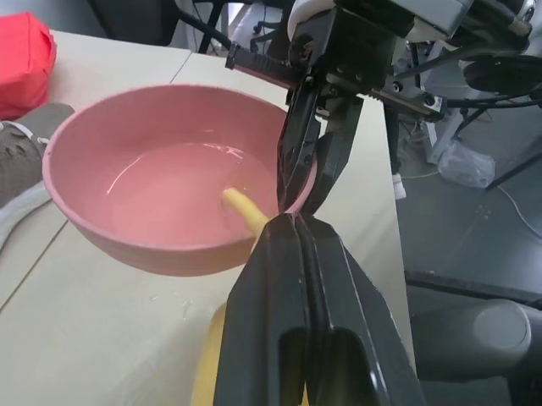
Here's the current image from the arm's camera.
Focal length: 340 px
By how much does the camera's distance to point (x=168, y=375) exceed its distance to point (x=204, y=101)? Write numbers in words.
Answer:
Five centimetres.
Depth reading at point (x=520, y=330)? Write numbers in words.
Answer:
Thirty-seven centimetres.
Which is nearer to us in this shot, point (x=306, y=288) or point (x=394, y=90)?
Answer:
Point (x=306, y=288).
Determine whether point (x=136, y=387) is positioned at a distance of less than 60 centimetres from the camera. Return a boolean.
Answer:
True
